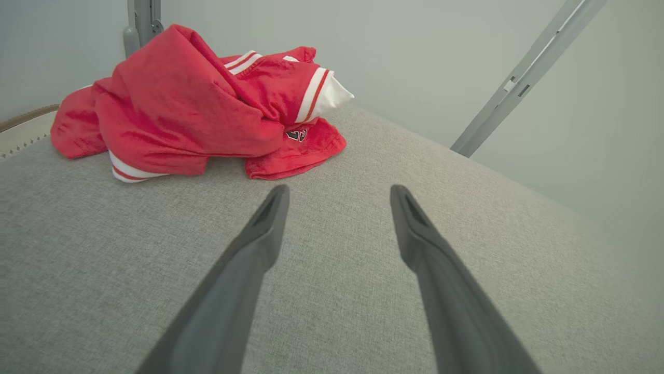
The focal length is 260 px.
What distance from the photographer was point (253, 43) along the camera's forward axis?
0.722 meters

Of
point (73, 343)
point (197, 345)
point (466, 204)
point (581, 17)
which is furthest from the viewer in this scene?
point (581, 17)

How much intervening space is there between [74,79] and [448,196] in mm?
776

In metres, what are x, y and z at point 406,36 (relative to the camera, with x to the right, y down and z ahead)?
(0.193, -0.366, 0.642)

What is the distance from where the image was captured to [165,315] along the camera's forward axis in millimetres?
159

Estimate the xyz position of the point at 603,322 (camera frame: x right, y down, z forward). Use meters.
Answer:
(0.321, 0.169, 0.277)

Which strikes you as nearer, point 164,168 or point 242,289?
point 242,289

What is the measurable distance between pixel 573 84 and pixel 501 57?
20.8 cm

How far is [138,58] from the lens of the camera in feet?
0.630

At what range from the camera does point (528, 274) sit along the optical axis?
0.287m

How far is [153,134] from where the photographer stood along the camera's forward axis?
201 millimetres

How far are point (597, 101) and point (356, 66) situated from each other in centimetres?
65.4

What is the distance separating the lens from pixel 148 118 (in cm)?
20.0

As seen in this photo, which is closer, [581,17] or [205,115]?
[205,115]

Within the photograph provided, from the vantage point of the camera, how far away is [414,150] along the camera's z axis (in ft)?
1.348

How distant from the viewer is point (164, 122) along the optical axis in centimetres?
19.3

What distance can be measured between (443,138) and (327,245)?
685 millimetres

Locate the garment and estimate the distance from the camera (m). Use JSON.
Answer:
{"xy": [197, 114], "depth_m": 0.185}
